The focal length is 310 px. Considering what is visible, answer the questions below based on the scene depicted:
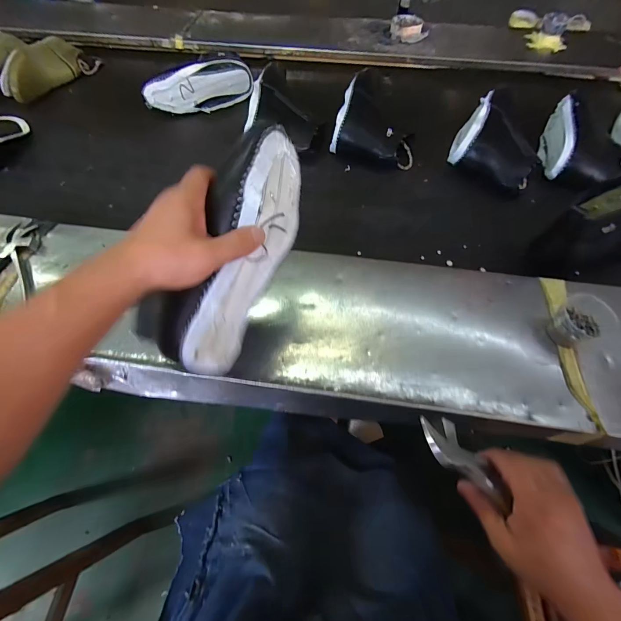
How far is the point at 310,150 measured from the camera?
0.659 metres

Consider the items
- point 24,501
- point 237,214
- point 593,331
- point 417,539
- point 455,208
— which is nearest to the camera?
point 237,214

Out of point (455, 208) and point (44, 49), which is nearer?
point (455, 208)

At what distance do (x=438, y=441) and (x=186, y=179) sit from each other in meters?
0.329

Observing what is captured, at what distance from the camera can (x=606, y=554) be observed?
511 millimetres

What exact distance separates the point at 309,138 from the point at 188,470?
1068 millimetres

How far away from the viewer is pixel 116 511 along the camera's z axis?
0.960m

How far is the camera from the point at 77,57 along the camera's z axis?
0.834 m

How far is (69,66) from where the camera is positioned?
0.820m

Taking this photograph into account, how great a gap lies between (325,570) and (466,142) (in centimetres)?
76.4

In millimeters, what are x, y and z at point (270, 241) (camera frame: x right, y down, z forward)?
(-40, -70, 314)

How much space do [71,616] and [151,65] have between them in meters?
1.493

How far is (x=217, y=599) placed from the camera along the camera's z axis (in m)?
0.400

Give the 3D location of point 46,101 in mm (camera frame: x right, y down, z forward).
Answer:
(-677, -537, 795)

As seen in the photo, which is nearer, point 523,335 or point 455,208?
point 523,335

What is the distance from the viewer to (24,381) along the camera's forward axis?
21.2 centimetres

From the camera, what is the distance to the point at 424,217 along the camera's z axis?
58.4 centimetres

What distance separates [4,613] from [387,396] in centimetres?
71.8

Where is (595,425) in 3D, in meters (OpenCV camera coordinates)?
(0.341, 0.137, 0.370)

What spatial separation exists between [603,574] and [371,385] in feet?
0.837

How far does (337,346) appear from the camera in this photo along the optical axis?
17.11 inches

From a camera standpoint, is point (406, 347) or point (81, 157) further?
point (81, 157)

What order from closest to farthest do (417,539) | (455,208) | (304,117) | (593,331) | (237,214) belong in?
1. (237,214)
2. (593,331)
3. (417,539)
4. (455,208)
5. (304,117)
